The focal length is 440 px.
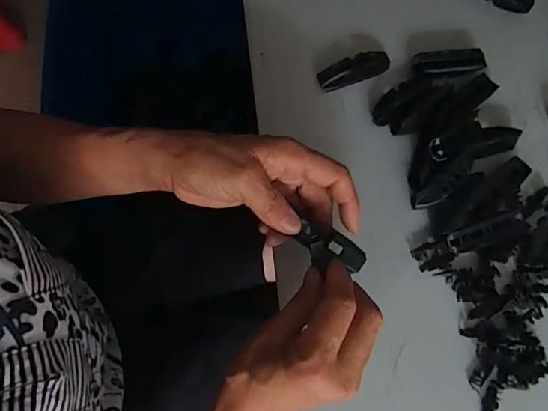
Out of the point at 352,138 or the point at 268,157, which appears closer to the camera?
the point at 268,157

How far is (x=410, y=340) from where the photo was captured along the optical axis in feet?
1.177

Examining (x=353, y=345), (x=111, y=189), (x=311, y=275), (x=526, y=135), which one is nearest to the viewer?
(x=353, y=345)

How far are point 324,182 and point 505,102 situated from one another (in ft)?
0.760

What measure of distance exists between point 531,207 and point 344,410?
9.50 inches

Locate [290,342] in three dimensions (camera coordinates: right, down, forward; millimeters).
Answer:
(10, 83, 266)

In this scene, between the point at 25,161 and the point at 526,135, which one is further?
the point at 526,135

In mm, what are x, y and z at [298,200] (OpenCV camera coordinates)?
(19, -4, 327)

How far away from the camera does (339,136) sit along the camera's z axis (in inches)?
16.32

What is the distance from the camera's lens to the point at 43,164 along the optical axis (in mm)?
358

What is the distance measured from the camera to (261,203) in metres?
0.287

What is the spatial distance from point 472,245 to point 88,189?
317mm

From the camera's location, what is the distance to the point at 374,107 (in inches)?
16.08

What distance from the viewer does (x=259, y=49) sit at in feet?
1.428

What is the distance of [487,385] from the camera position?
1.132 feet

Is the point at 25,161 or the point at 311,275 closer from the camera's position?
the point at 311,275

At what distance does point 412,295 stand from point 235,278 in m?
0.202

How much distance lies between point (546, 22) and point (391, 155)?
8.82 inches

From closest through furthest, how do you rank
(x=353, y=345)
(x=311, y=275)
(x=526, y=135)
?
(x=353, y=345) → (x=311, y=275) → (x=526, y=135)

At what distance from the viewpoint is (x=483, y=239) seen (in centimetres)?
36.4

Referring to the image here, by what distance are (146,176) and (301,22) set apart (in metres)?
0.240

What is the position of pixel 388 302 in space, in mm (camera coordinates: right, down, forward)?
(99, 83, 371)

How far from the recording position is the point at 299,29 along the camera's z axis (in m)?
0.440
